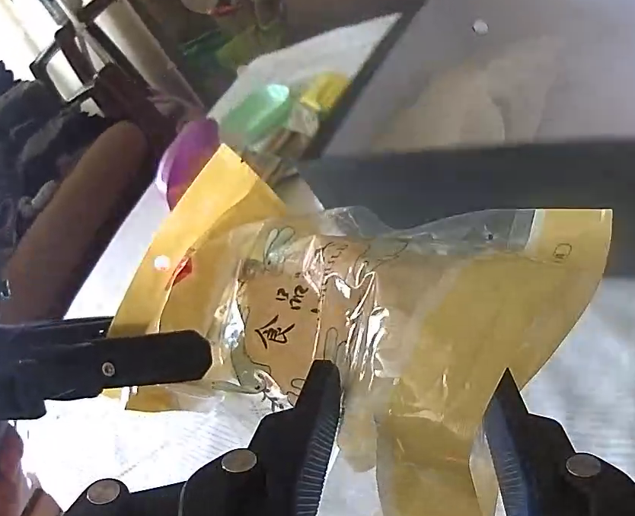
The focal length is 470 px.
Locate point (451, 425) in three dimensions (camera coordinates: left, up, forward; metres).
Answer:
(-0.029, -0.038, 0.098)

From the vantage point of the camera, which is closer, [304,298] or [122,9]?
[304,298]

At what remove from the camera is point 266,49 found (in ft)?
5.185

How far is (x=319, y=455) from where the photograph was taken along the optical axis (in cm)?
9.0

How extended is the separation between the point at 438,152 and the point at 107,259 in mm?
621

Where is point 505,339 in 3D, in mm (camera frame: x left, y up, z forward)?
(-44, -20, 103)

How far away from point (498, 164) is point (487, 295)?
160mm

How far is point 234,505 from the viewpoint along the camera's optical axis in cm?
6.9

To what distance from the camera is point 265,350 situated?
0.460ft

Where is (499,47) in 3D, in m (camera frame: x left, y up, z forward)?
(-0.212, 0.257, 0.493)

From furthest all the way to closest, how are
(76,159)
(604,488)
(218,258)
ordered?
1. (76,159)
2. (218,258)
3. (604,488)

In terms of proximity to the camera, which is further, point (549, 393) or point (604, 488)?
point (549, 393)

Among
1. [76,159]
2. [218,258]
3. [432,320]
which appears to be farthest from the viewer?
[76,159]

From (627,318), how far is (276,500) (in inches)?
10.00

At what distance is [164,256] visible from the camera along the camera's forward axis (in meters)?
0.169

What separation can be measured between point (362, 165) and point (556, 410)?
192mm

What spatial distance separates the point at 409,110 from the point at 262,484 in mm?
360

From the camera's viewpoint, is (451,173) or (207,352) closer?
(207,352)

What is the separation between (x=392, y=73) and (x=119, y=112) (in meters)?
1.119

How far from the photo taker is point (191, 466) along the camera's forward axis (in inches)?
14.06

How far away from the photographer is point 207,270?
0.164 m

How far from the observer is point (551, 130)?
368 mm

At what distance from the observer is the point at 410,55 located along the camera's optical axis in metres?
0.379
